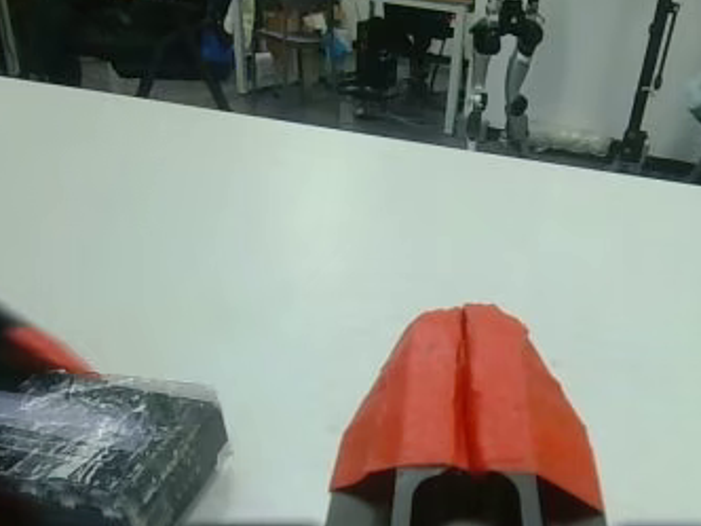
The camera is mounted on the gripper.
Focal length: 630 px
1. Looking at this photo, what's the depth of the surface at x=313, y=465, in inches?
approx. 9.3 in
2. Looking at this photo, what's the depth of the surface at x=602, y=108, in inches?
approx. 117.9 in
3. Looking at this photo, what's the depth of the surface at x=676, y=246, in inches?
approx. 17.9 in
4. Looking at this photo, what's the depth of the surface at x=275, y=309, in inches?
approx. 13.6 in
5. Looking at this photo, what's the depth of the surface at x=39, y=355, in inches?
approx. 9.3 in
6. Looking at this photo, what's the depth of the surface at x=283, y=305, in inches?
approx. 13.8 in
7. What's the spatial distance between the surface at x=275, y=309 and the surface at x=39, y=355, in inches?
approx. 5.1 in
